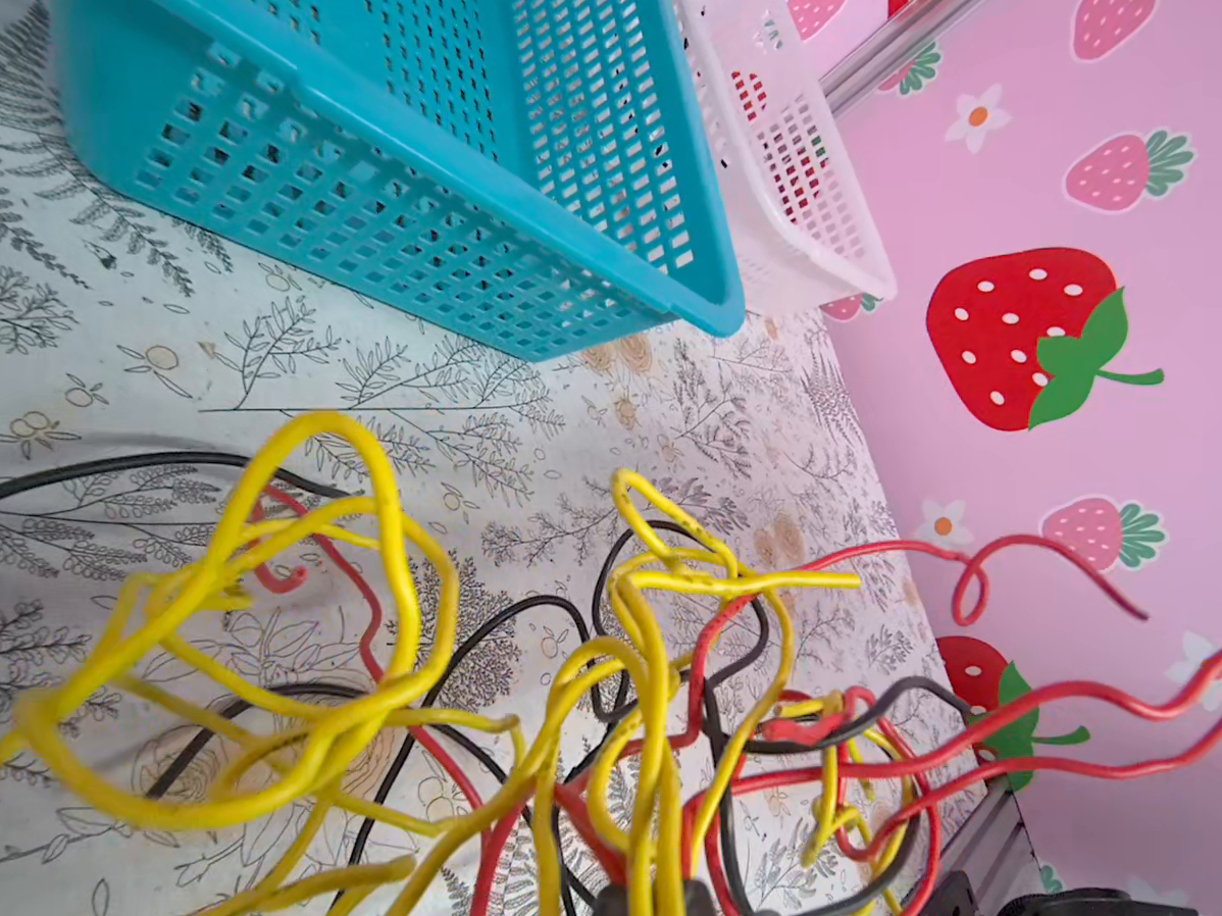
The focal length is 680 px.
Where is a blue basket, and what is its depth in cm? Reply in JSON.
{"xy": [431, 167], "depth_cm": 18.6}
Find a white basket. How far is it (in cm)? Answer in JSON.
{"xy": [813, 260], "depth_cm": 43.4}
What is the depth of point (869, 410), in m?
0.788
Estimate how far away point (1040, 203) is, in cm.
67.9
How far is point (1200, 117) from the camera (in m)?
0.600
